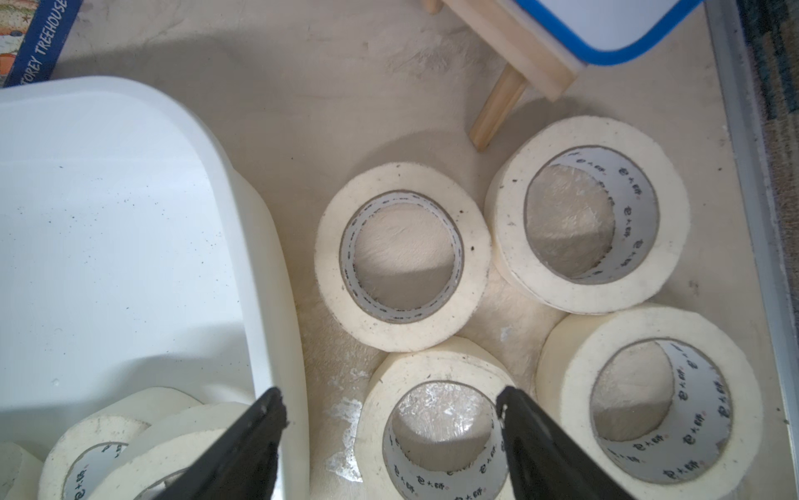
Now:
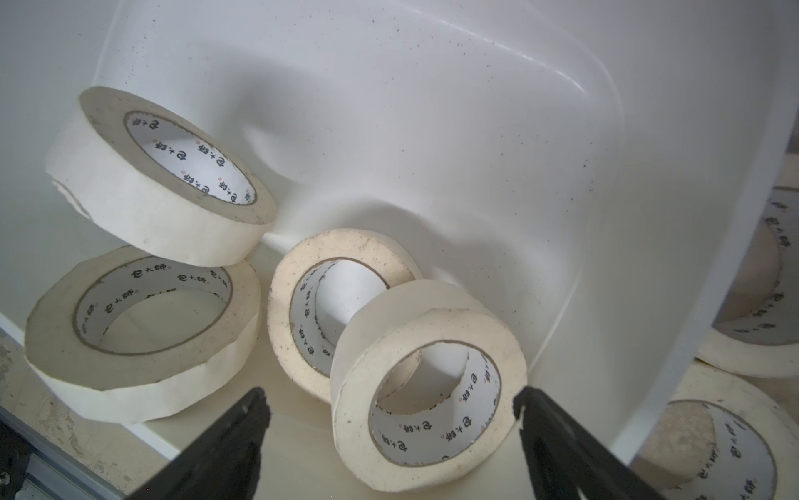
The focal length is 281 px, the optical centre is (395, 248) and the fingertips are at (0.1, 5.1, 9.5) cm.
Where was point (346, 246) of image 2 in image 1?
[84, 439]
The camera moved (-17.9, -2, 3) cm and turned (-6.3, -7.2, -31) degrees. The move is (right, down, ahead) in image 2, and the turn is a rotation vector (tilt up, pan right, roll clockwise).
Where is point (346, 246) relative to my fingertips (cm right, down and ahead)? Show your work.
Match in image 1: (84, 439)
Lens distortion: small
With the camera's turn undone = (84, 439) rotated by (6.3, 7.2, 31) degrees = (124, 232)
Parallax in x = 124 − 346 = -222 px
Pixels from centre = 124 − 395 = -271 px
Depth = (focal length × move right − pixels from centre × move ahead) / parallax = (281 × (-17.9) − (-271) × 3) / (-222) = (-5029.9 − (-813)) / (-222) = -4216.9 / (-222) = 19.0 cm
Right of the camera = (x − centre x) × depth / focal length = (346 − 395) × 19.0 / 281 = -3.3 cm
Down from the camera = (y − centre y) × depth / focal length = (246 − 248) × 19.0 / 281 = -0.1 cm
From the fingertips = (right, down, depth) − fingertips = (-3.3, -0.1, 19.0) − (0.1, 5.1, 9.5) = (-3.4, -5.2, 9.5) cm
Between the fingers? no
